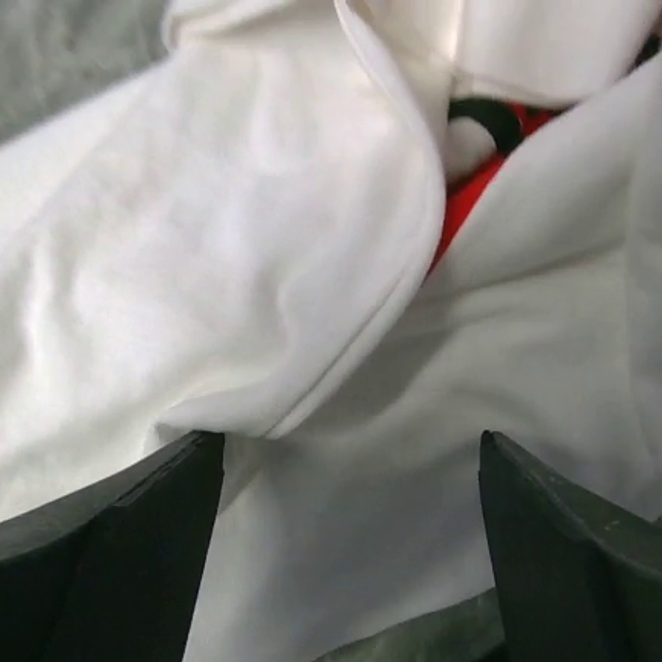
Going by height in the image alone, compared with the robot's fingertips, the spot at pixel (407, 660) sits lower.
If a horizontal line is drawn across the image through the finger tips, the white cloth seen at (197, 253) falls above it.
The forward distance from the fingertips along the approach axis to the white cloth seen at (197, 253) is 4cm.
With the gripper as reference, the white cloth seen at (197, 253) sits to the left.
